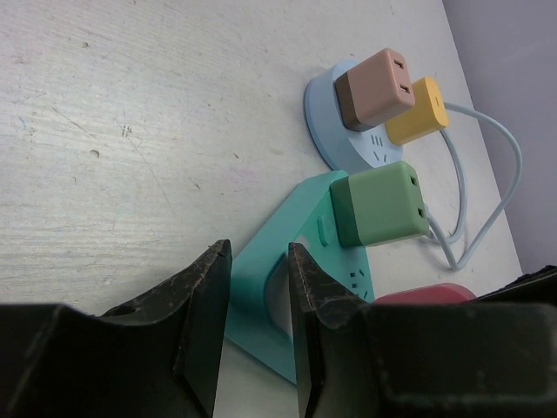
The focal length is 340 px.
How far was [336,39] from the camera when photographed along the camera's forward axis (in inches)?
13.22

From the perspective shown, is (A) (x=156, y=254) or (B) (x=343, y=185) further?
(B) (x=343, y=185)

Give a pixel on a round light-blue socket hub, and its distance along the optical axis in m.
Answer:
[326, 117], 0.252 m

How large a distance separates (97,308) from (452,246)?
388mm

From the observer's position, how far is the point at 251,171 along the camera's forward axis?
21.6 cm

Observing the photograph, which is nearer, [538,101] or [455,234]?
[455,234]

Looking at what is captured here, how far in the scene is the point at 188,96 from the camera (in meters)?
0.197

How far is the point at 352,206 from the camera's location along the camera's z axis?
0.639ft

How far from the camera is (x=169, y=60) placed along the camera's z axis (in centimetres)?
19.4

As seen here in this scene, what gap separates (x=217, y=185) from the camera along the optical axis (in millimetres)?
195

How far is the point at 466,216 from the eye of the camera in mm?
459

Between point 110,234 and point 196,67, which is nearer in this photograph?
point 110,234

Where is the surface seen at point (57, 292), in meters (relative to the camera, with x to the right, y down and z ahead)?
(-0.083, 0.031, 0.132)

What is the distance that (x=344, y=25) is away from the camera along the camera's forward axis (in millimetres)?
354

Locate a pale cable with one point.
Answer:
[495, 218]

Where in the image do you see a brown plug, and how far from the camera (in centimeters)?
(374,87), 22.7 centimeters

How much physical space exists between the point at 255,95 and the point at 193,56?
48mm

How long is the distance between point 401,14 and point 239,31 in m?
0.362

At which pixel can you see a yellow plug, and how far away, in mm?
[418, 114], 271 mm

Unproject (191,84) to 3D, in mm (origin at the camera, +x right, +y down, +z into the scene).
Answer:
(-48, -75, 201)

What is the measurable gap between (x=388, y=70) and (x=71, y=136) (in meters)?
0.187
